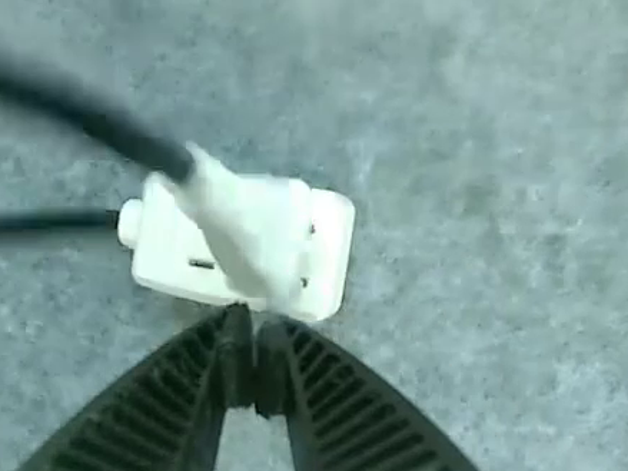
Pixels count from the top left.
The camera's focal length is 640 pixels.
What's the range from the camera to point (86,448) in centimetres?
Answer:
Somewhere near 8.8 centimeters.
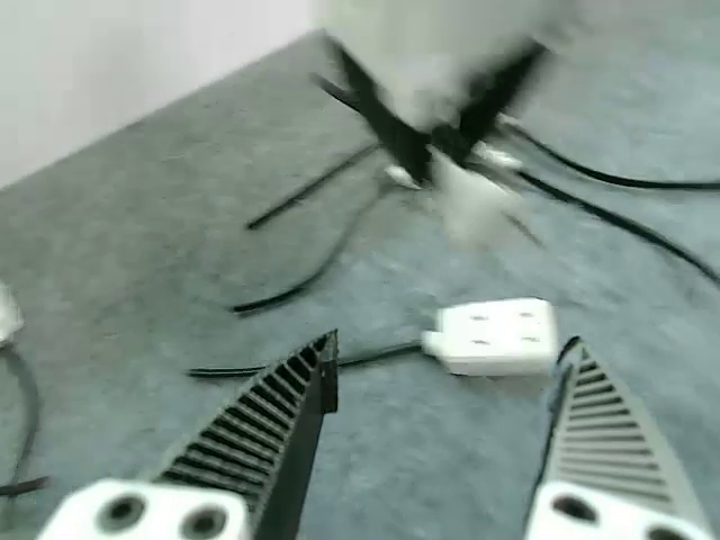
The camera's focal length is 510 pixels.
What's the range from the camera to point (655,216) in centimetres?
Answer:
Somewhere near 25.6 centimeters.
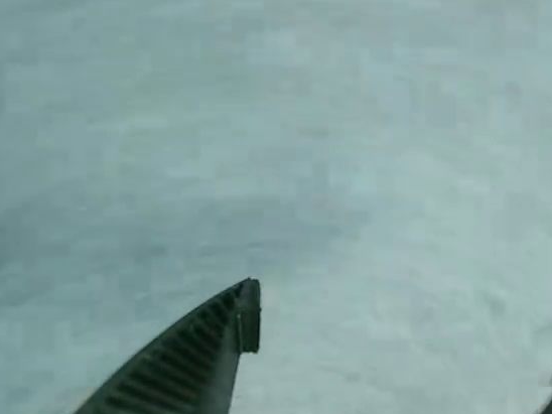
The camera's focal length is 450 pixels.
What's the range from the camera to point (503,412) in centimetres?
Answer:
Somewhere near 18.6 centimeters.
